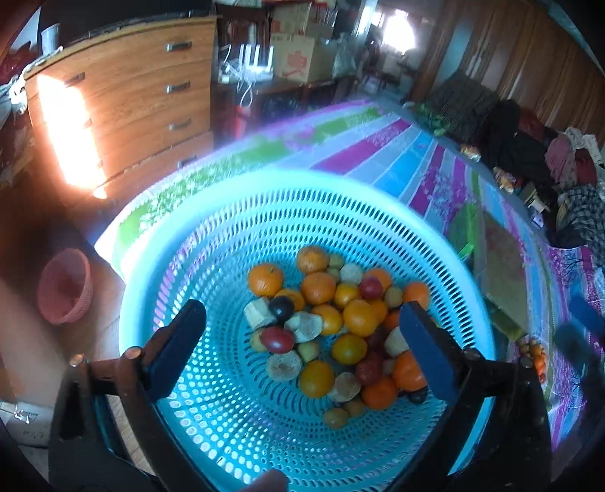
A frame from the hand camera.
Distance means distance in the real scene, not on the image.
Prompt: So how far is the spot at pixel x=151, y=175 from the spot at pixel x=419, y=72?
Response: 84.4 in.

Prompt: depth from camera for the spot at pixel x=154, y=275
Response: 5.4 in.

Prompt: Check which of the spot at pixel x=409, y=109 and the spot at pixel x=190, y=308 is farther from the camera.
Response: The spot at pixel x=409, y=109.

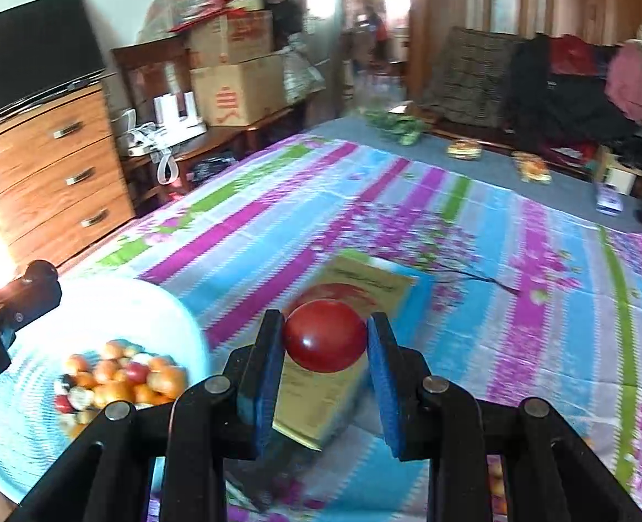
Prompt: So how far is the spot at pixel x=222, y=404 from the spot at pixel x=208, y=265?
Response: 22.5 in.

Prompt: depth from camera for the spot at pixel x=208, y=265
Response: 24.2 in.

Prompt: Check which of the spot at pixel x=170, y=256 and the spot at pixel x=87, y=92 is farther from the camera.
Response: The spot at pixel x=87, y=92.

